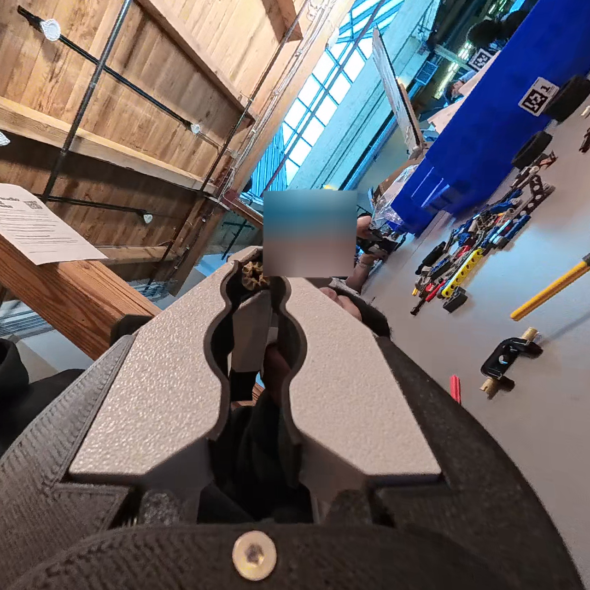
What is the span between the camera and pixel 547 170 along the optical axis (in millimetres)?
383

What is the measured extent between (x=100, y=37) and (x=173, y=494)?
370.8cm

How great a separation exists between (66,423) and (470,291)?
1.106 feet

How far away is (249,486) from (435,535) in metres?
0.39

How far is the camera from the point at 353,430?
72 mm

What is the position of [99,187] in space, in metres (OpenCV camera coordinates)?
(-2.054, -1.108, 3.652)

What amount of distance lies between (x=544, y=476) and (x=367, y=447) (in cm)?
10.7

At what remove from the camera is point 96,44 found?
9.079 feet

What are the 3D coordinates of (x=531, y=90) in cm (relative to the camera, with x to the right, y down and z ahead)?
(29.6, -25.9, 51.5)

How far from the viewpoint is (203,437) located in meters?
0.07

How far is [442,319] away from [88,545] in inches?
13.72

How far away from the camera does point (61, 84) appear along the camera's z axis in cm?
268.8

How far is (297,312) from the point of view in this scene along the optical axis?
0.341ft

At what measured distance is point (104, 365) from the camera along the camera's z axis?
0.264 feet

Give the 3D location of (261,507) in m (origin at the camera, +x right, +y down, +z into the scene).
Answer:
(-0.039, 0.224, 0.384)

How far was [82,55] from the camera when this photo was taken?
2.72 metres

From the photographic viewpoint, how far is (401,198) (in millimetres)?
942

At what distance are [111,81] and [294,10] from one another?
8.328 feet
